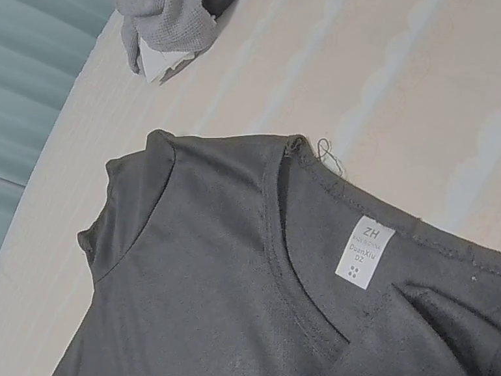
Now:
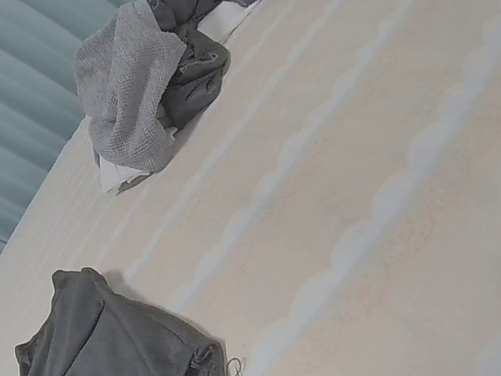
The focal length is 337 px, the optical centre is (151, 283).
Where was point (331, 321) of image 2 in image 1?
[395, 93]
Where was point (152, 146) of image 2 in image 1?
[199, 26]
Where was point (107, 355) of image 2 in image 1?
[188, 193]
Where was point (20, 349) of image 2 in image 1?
[82, 235]
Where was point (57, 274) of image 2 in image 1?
[110, 163]
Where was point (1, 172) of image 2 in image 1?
[12, 117]
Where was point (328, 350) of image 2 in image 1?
[397, 111]
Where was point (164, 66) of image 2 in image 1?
out of view
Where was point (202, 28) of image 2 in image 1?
out of view
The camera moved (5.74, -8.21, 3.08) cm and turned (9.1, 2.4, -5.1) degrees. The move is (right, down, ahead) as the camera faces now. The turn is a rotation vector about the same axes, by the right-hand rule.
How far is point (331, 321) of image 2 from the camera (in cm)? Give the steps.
Match in image 1: (395, 93)
Lens distortion: too large to triangulate
Depth: about 13.1 cm
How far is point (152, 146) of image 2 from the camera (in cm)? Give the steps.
Match in image 1: (199, 26)
Lens distortion: too large to triangulate
Depth: about 30.8 cm
